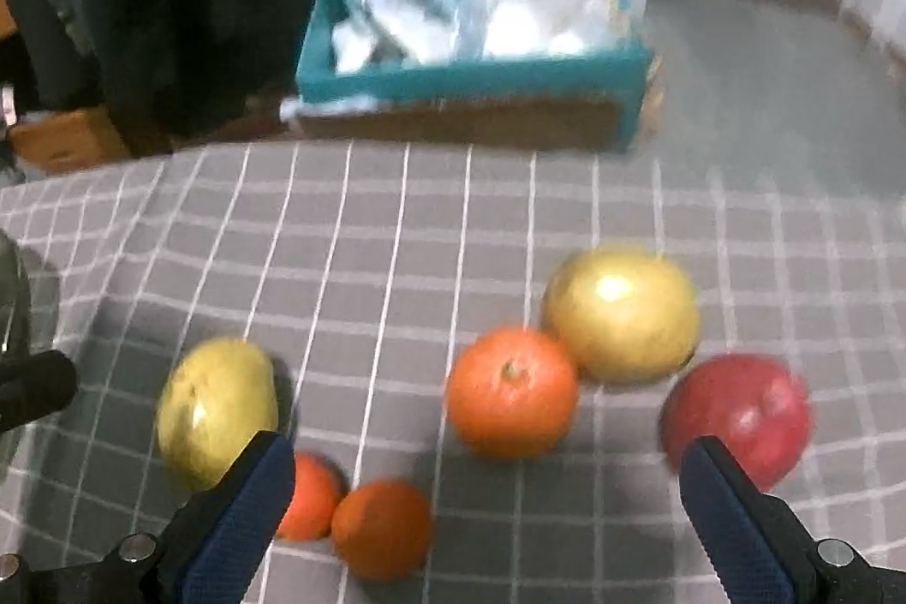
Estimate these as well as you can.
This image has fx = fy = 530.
will need to grip the large orange near <510, 389>, how wide is it
[centimeters]
About 5.9 centimetres
Estimate the distance that separates the large orange near <510, 389> and the small orange near <382, 524>. [centimeters]
About 7.9 centimetres
Could you estimate how far the red fruit near <748, 401> is from the camera (centimeters)?
About 20.4 centimetres
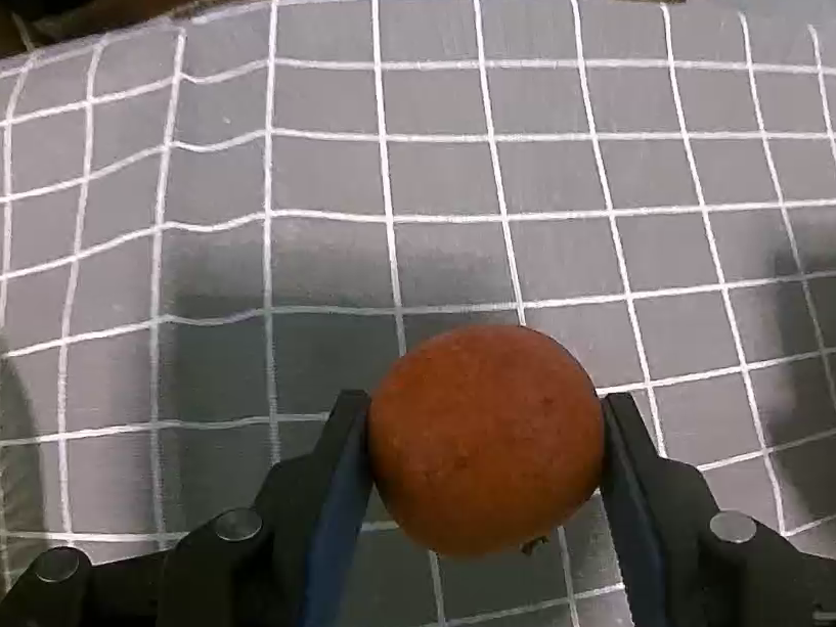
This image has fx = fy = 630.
will need to grip the round orange-red fruit near <487, 429>, how wide is it
[centimeters]
About 3.9 centimetres
Could you estimate how far the round orange-red fruit near <487, 429> is from the camera (centimeters)?
About 9.4 centimetres
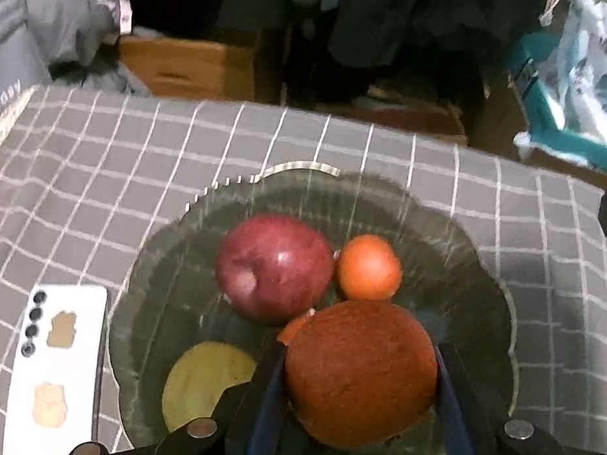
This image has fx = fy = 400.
will need to grip the red apple near <275, 265>, how wide is it
[centimeters]
About 6.7 centimetres
Could you estimate how far the white phone near <50, 416> is from the camera (centimeters)?
About 18.7 centimetres
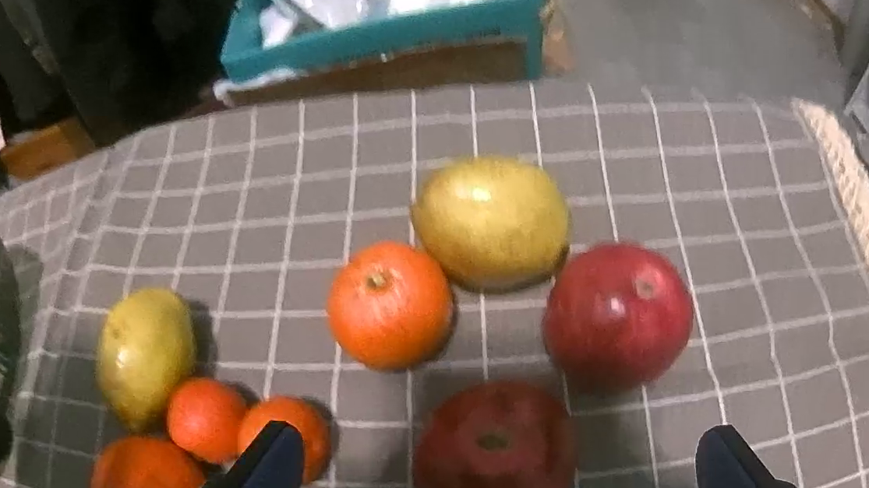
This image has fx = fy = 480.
will need to grip the yellow fruit near <491, 219>, how wide is it
[centimeters]
About 7.2 centimetres
Could you estimate how far the yellow fruit near <491, 219> is from the camera (centimeters)?
About 21.8 centimetres
